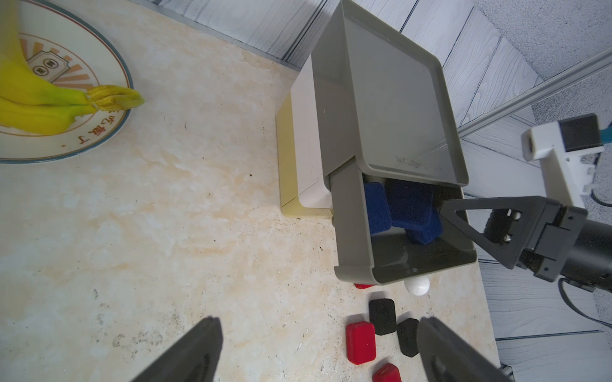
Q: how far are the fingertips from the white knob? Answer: about 20.4 centimetres
